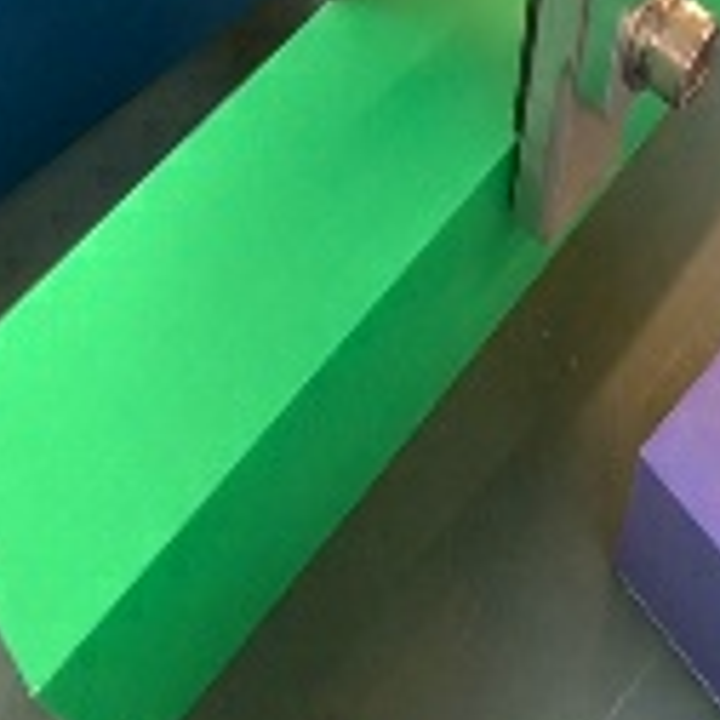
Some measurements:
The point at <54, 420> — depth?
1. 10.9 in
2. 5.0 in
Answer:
2
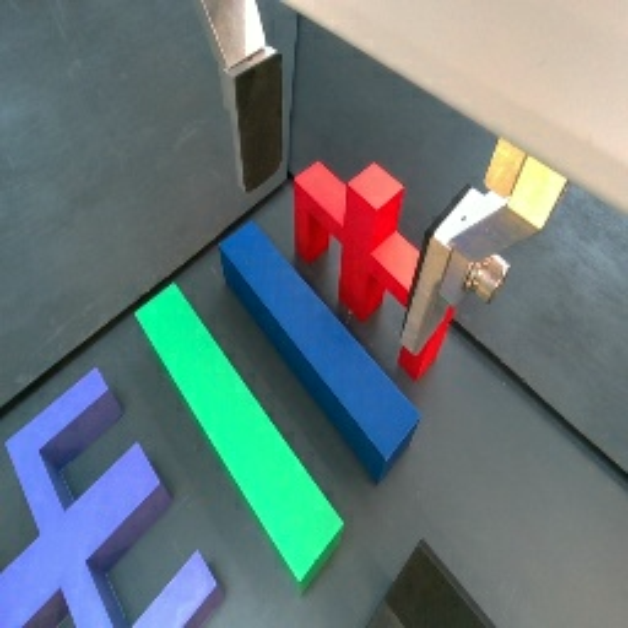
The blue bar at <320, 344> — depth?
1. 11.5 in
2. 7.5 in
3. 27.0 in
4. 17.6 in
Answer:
1
